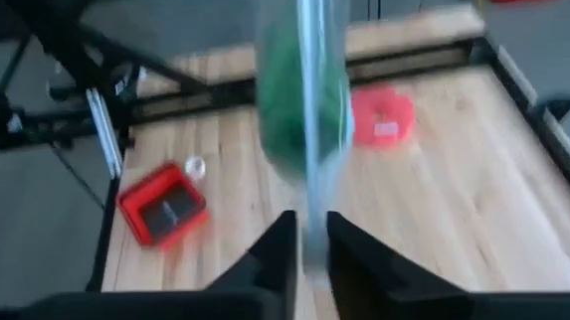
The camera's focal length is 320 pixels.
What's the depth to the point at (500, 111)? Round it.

22 in

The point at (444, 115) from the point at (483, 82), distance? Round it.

4 in

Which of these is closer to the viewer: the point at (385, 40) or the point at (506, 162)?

The point at (506, 162)

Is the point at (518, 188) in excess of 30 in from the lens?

No

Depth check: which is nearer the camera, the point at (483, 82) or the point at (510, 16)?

The point at (483, 82)

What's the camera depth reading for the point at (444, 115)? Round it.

23 in

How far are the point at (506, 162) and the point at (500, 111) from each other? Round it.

4 in

